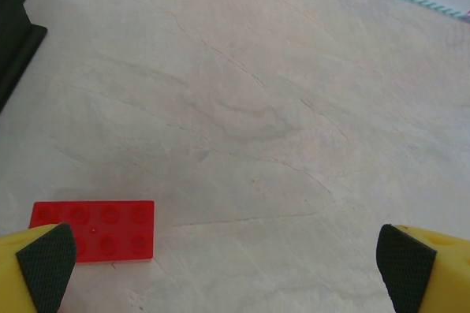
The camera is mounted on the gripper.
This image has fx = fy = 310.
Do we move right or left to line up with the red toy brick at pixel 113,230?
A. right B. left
B
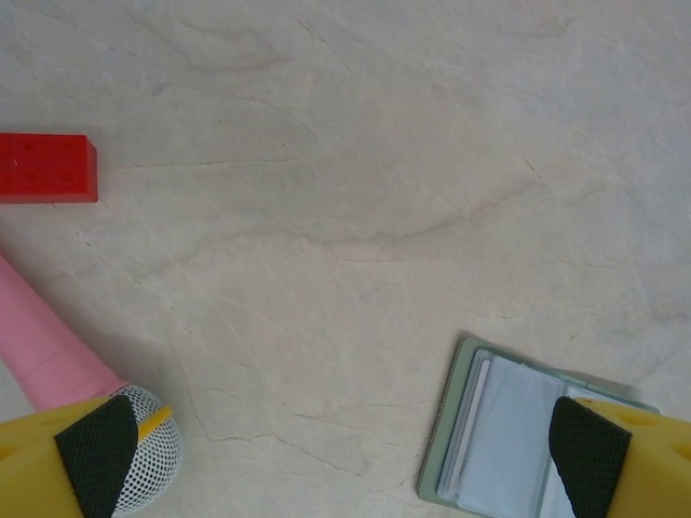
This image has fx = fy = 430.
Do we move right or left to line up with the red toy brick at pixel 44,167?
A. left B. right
A
